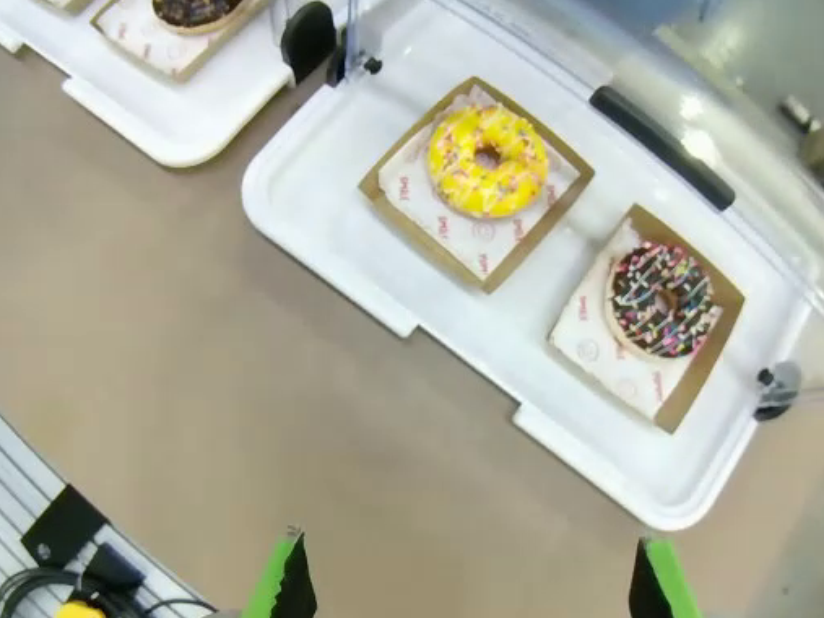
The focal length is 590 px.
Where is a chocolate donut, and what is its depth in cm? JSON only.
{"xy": [662, 313], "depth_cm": 42.9}
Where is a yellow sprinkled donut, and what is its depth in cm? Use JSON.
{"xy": [490, 134], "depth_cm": 42.8}
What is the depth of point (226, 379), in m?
0.43
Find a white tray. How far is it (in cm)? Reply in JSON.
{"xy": [667, 478], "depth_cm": 45.3}
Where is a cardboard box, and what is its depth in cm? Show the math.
Position in the image: (460, 256)
Opposite edges: (412, 125), (541, 240)
Span in pixels = √((541 - 412)² + (240 - 125)²) = 173 px
Physical span ≈ 13.6 cm
Distance from the camera = focal length × physical span / span in pixels = 590 × 13.6 / 173 = 46.4 cm
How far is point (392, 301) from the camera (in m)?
0.42
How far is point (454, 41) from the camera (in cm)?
45.4
